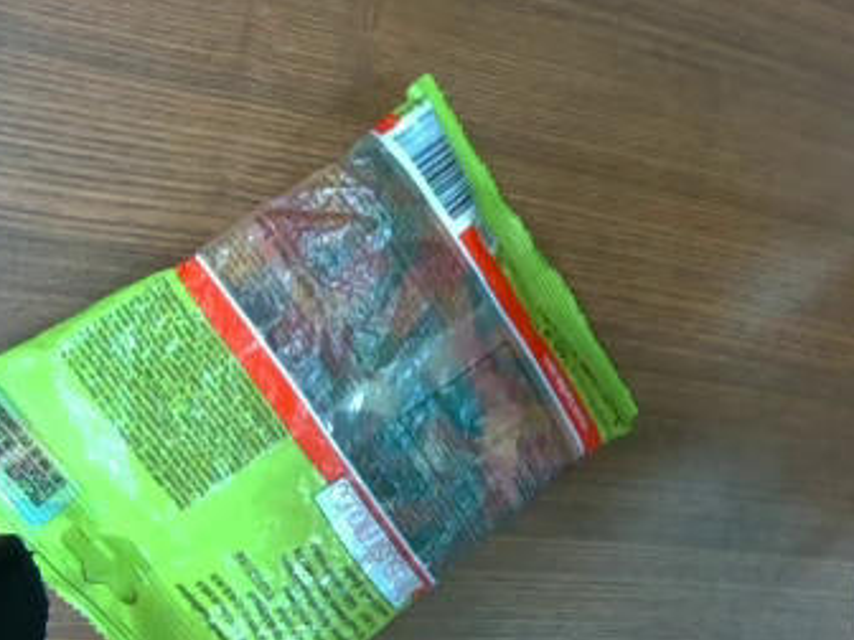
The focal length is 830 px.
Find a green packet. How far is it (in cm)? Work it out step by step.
Pixel: (283, 425)
Endpoints: (59, 592), (554, 272)
Span in pixels = sqrt((554 - 59)^2 + (592 - 272)^2) = 589 px
Real span ≈ 17.9 cm
Depth = focal length * real span / span in pixels = 830 * 17.9 / 589 = 25.2 cm
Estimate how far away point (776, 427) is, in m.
0.329
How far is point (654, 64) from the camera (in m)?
0.304
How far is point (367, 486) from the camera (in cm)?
25.3
